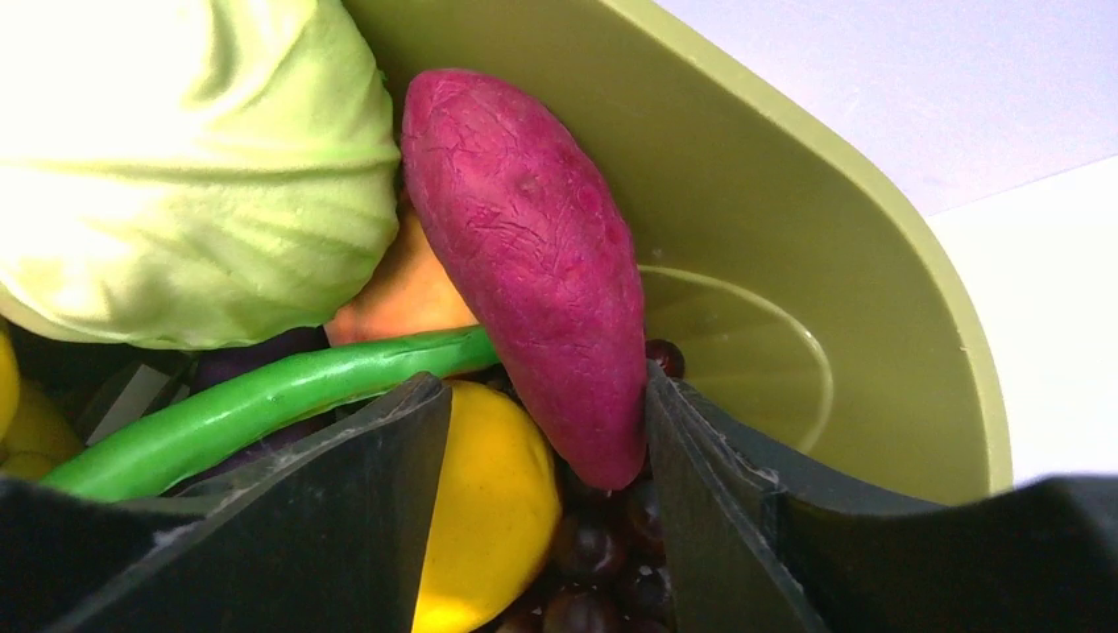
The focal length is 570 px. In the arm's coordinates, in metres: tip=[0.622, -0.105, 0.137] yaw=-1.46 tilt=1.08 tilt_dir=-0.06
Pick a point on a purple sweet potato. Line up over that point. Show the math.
Purple sweet potato: at (541, 264)
Going straight down, the gripper lands at: (545, 383)
Offset right in the image ≈ -0.009 m
Offset up in the image ≈ 0.024 m
Image right, in the arm's axes = (cos(yaw), sin(yaw)) = (cos(-1.46), sin(-1.46)) = (0.111, -0.994)
Image up, in the arm's axes = (-sin(yaw), cos(yaw)) = (0.994, 0.111)
Move = offset right × image right + offset up × image up = -0.009 × (0.111, -0.994) + 0.024 × (0.994, 0.111) = (0.023, 0.012) m
New position = tip + move = (0.622, -0.105) + (0.023, 0.012) = (0.645, -0.093) m
Distance to move = √(0.023² + 0.012²) = 0.026 m
Lined up to begin with (within 0.02 m)? 0.026 ≥ 0.02, so no
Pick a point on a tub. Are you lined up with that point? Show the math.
Tub: at (818, 251)
Going straight down, the gripper lands at: (545, 383)
Offset right in the image ≈ 0.060 m
Offset up in the image ≈ 0.033 m
Image right, in the arm's axes = (cos(yaw), sin(yaw)) = (cos(-1.46), sin(-1.46)) = (0.111, -0.994)
Image up, in the arm's axes = (-sin(yaw), cos(yaw)) = (0.994, 0.111)
Move = offset right × image right + offset up × image up = 0.060 × (0.111, -0.994) + 0.033 × (0.994, 0.111) = (0.039, -0.056) m
New position = tip + move = (0.622, -0.105) + (0.039, -0.056) = (0.661, -0.161) m
Distance to move = √(0.039² + (-0.056)²) = 0.068 m
Lined up (within 0.02 m)? 0.068 ≥ 0.02, so no
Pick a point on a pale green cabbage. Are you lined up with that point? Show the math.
Pale green cabbage: at (185, 158)
Going straight down, the gripper lands at: (545, 383)
Offset right in the image ≈ -0.078 m
Offset up in the image ≈ 0.035 m
Image right, in the arm's axes = (cos(yaw), sin(yaw)) = (cos(-1.46), sin(-1.46)) = (0.111, -0.994)
Image up, in the arm's axes = (-sin(yaw), cos(yaw)) = (0.994, 0.111)
Move = offset right × image right + offset up × image up = -0.078 × (0.111, -0.994) + 0.035 × (0.994, 0.111) = (0.026, 0.081) m
New position = tip + move = (0.622, -0.105) + (0.026, 0.081) = (0.648, -0.024) m
Distance to move = √(0.026² + 0.081²) = 0.085 m
Lined up (within 0.02 m)? 0.085 ≥ 0.02, so no
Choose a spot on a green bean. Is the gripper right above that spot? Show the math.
Green bean: at (249, 409)
Going straight down, the gripper lands at: (545, 383)
Offset right in the image ≈ -0.072 m
Offset up in the image ≈ -0.008 m
Image right, in the arm's axes = (cos(yaw), sin(yaw)) = (cos(-1.46), sin(-1.46)) = (0.111, -0.994)
Image up, in the arm's axes = (-sin(yaw), cos(yaw)) = (0.994, 0.111)
Move = offset right × image right + offset up × image up = -0.072 × (0.111, -0.994) + (-0.008) × (0.994, 0.111) = (-0.016, 0.071) m
New position = tip + move = (0.622, -0.105) + (-0.016, 0.071) = (0.606, -0.034) m
Distance to move = √((-0.016)² + 0.071²) = 0.073 m
Lined up (within 0.02 m)? 0.073 ≥ 0.02, so no
